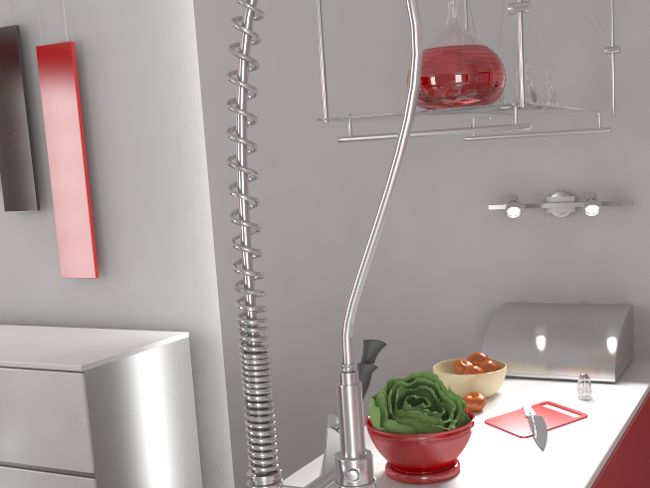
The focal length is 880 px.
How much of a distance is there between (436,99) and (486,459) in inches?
30.6

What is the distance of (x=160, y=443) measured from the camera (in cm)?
352

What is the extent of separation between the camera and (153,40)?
3695mm

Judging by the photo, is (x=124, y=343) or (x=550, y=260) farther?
(x=124, y=343)

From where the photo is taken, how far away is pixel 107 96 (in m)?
3.84

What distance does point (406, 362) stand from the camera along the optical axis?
121 inches

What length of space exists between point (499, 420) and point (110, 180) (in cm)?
232

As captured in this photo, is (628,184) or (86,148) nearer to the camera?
(628,184)

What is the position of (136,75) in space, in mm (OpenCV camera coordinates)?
(-773, -694, 3757)

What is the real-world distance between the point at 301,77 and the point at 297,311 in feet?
2.75

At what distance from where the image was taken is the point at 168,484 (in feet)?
11.7

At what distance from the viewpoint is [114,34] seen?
3787 mm

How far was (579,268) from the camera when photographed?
8.98 feet

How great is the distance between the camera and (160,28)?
12.0ft

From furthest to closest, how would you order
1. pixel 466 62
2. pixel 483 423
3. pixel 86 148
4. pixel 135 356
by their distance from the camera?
pixel 86 148 → pixel 135 356 → pixel 483 423 → pixel 466 62

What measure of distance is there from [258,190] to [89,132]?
104cm

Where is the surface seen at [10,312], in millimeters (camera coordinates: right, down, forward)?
(-1485, 327, 4281)

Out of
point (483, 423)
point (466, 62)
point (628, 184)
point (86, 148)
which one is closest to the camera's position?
point (466, 62)

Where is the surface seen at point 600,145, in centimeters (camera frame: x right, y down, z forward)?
(84, -30, 267)

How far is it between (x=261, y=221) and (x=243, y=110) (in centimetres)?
234

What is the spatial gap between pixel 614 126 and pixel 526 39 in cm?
39

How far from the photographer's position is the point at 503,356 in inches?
101

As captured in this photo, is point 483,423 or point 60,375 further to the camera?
point 60,375
